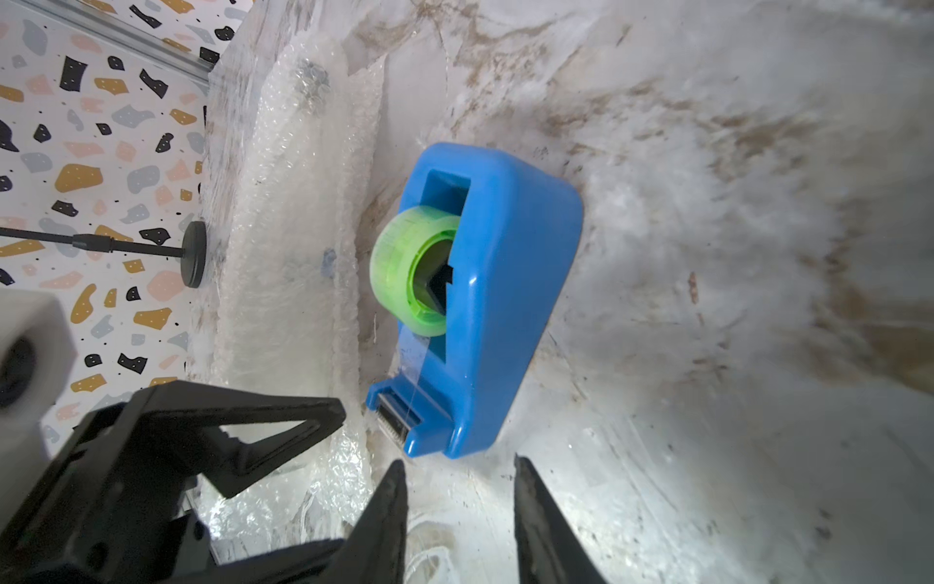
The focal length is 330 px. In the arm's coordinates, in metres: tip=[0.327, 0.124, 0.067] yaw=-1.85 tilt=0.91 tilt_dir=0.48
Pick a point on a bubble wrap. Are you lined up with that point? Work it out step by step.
Bubble wrap: at (283, 254)
Spot straight below the gripper: (547, 438)
Gap right in the image ~ -0.159 m
Gap up in the image ~ 0.089 m
Image right, in the arm's axes = (cos(yaw), sin(yaw)) = (cos(-1.85), sin(-1.85)) = (-0.276, -0.961)
Image up, in the arm's axes = (-sin(yaw), cos(yaw)) = (0.961, -0.276)
Move = gap right * image right + gap up * image up = -0.159 * (-0.276, -0.961) + 0.089 * (0.961, -0.276) = (0.129, 0.128) m
New position = tip + move = (0.327, 0.124) + (0.129, 0.128) = (0.456, 0.252) m
Length of the move = sqrt(0.129**2 + 0.128**2) = 0.182 m
Lined up (within 0.02 m)? 0.182 >= 0.02, so no
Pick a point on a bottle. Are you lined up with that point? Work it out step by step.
Bottle: at (319, 171)
Spot straight below the gripper: (547, 438)
Gap right in the image ~ -0.142 m
Gap up in the image ~ 0.142 m
Image right, in the arm's axes = (cos(yaw), sin(yaw)) = (cos(-1.85), sin(-1.85)) = (-0.276, -0.961)
Image up, in the arm's axes = (-sin(yaw), cos(yaw)) = (0.961, -0.276)
Move = gap right * image right + gap up * image up = -0.142 * (-0.276, -0.961) + 0.142 * (0.961, -0.276) = (0.176, 0.097) m
New position = tip + move = (0.327, 0.124) + (0.176, 0.097) = (0.503, 0.221) m
Length of the move = sqrt(0.176**2 + 0.097**2) = 0.201 m
Lined up (within 0.02 m)? 0.201 >= 0.02, so no
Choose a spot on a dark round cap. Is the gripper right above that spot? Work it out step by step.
Dark round cap: at (310, 81)
Spot straight below the gripper: (547, 438)
Gap right in the image ~ -0.138 m
Gap up in the image ~ 0.195 m
Image right, in the arm's axes = (cos(yaw), sin(yaw)) = (cos(-1.85), sin(-1.85)) = (-0.276, -0.961)
Image up, in the arm's axes = (-sin(yaw), cos(yaw)) = (0.961, -0.276)
Move = gap right * image right + gap up * image up = -0.138 * (-0.276, -0.961) + 0.195 * (0.961, -0.276) = (0.225, 0.079) m
New position = tip + move = (0.327, 0.124) + (0.225, 0.079) = (0.552, 0.203) m
Length of the move = sqrt(0.225**2 + 0.079**2) = 0.238 m
Lined up (within 0.02 m)? 0.238 >= 0.02, so no
